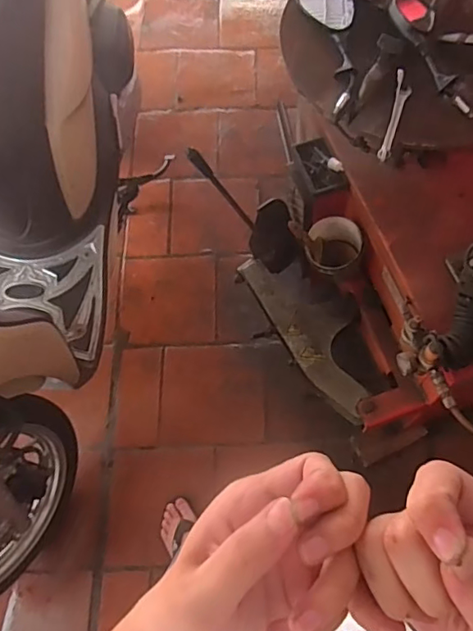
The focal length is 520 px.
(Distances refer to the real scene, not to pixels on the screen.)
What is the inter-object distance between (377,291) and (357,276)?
60 millimetres

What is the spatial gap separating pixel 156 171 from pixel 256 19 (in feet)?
2.658

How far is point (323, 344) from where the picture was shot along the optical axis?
1201 mm

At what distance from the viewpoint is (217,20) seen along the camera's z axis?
209.3 centimetres

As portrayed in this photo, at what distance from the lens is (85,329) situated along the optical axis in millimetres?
1340

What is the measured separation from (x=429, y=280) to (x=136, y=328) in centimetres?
94.9

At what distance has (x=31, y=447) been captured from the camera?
4.146ft

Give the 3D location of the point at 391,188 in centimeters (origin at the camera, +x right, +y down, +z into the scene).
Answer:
(32.8, -26.8, 106.5)

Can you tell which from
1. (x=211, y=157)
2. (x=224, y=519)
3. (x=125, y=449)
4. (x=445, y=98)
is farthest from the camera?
(x=211, y=157)

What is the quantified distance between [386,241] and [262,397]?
2.169ft

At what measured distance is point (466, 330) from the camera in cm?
93.7

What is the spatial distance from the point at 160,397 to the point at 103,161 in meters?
0.658

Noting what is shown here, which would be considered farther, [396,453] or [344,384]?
[396,453]

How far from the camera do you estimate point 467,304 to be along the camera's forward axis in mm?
975

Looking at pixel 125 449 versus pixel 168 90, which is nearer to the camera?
pixel 125 449

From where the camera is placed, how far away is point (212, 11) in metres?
2.104

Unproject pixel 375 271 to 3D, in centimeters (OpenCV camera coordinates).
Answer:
(32.3, -10.1, 117.0)

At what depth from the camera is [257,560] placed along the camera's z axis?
21.1 centimetres

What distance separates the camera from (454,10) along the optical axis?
0.960m

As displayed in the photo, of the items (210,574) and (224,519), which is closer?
(210,574)

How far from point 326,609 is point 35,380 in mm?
1056

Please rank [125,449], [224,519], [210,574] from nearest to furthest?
[210,574] → [224,519] → [125,449]

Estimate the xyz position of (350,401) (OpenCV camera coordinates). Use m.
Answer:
(0.254, 0.191, 1.130)
